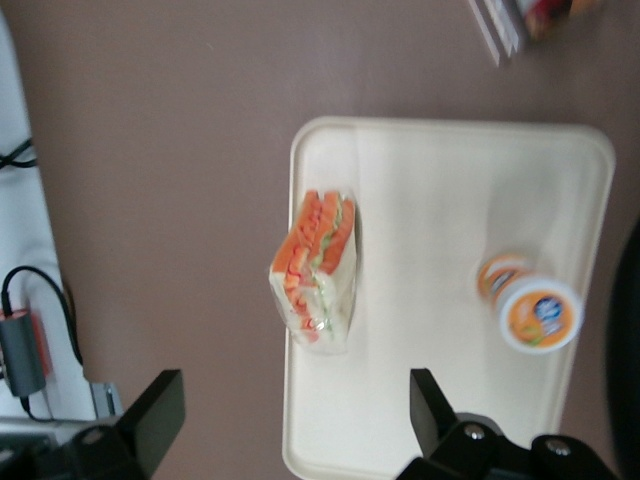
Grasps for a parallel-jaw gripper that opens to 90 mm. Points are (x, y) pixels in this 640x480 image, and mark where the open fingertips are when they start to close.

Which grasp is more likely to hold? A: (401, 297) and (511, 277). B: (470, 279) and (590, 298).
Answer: B

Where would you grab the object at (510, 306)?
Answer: [[485, 333], [568, 270]]

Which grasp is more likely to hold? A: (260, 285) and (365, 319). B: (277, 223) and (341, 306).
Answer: A

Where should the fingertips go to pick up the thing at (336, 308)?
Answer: [[265, 276], [357, 282]]

